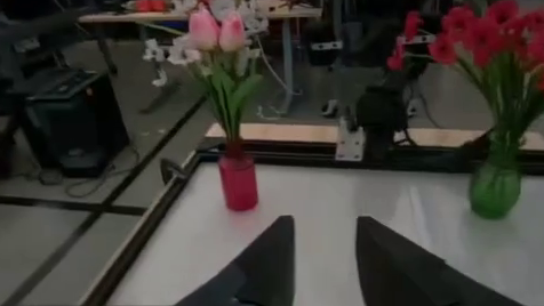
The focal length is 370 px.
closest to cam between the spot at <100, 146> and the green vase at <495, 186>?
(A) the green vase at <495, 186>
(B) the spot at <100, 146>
(A) the green vase at <495, 186>
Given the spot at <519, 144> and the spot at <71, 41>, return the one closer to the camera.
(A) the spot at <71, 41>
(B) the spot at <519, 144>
(B) the spot at <519, 144>
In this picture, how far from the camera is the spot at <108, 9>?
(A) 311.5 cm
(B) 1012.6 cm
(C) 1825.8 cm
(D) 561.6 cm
(A) 311.5 cm
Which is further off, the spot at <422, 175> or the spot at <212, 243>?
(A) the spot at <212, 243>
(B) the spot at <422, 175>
(B) the spot at <422, 175>
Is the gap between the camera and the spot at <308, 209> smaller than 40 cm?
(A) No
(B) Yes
(A) No
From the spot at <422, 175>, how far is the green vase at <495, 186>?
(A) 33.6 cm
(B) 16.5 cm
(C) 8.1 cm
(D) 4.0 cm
(B) 16.5 cm
